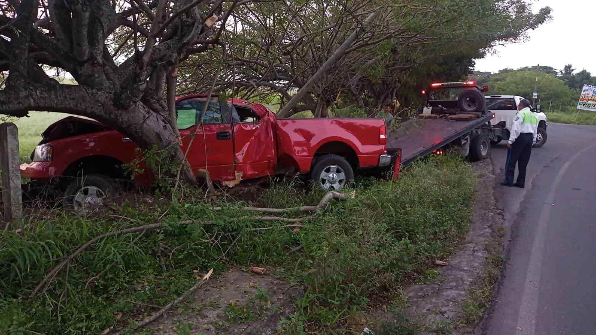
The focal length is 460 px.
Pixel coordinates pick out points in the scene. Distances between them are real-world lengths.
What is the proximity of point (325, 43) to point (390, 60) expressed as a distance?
341 centimetres

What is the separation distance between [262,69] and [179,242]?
22.8 ft

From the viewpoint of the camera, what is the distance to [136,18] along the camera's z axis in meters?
8.01

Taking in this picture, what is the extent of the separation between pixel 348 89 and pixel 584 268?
10.6 m

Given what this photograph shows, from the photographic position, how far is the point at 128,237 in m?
4.79

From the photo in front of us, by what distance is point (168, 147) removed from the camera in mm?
5953

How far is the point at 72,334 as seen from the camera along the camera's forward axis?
3.56 metres

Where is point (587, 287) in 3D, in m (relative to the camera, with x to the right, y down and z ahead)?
(3.08, 1.27, 4.93)

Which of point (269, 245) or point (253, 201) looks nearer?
point (269, 245)

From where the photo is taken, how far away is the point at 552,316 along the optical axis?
14.3 ft

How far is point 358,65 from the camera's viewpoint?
41.2 ft

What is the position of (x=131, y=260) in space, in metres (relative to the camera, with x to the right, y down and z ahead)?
(-1.64, 0.92, 4.56)

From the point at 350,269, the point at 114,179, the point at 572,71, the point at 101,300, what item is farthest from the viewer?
the point at 572,71

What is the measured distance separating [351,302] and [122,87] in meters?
3.63

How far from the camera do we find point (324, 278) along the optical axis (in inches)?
180

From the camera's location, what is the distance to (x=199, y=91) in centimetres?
1066

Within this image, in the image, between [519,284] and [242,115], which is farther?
[242,115]

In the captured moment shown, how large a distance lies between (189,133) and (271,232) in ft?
6.79

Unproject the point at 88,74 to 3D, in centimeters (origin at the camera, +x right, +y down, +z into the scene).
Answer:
(-241, -107, 534)

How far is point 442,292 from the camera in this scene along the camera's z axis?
193 inches

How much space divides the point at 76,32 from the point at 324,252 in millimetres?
3682

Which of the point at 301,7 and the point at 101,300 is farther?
the point at 301,7

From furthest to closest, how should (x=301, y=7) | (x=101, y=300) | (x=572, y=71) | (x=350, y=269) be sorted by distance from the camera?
(x=572, y=71)
(x=301, y=7)
(x=350, y=269)
(x=101, y=300)
